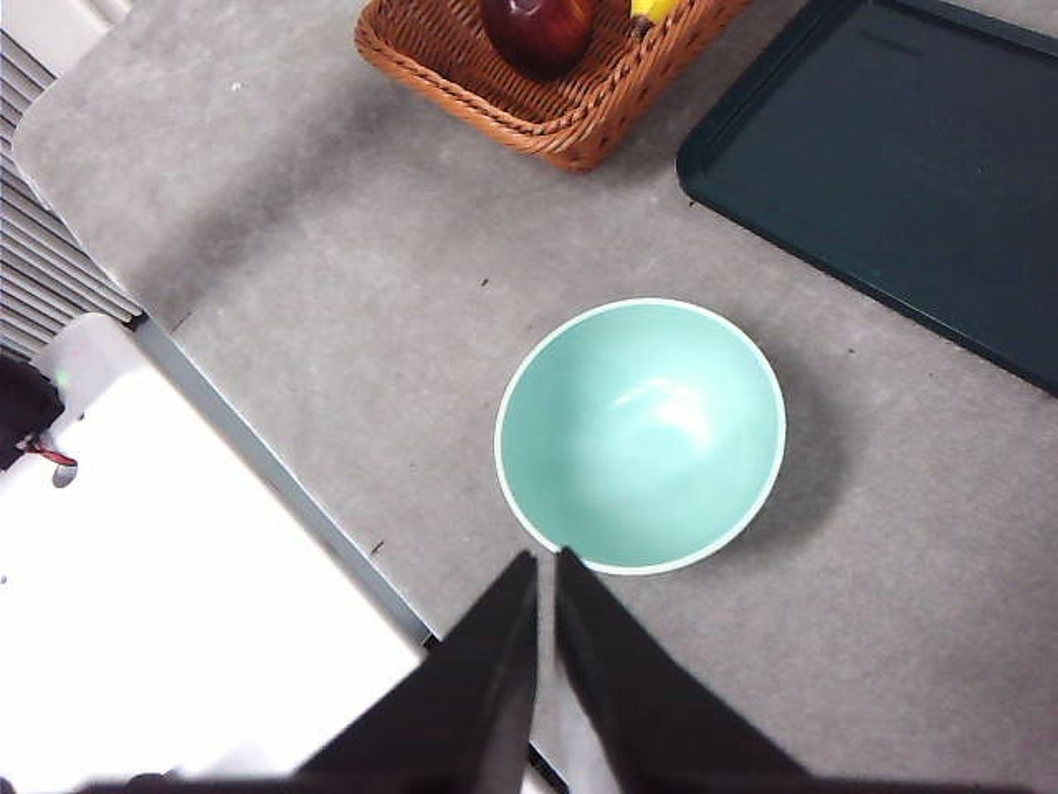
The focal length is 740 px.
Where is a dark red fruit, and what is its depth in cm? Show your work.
Location: (538, 27)
Opposite edges: (490, 40), (589, 40)
Apparent size = 589 - 490 = 99 px
Physical size: about 5.8 cm
Depth = focal length * physical size / apparent size = 740 * 5.8 / 99 = 43.4 cm
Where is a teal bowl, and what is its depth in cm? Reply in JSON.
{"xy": [643, 434], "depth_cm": 35.9}
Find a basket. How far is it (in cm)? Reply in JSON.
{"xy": [498, 85], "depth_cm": 47.5}
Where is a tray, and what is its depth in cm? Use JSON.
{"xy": [901, 157], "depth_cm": 37.3}
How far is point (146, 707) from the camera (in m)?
0.386
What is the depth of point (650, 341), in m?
0.343
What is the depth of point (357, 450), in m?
0.409
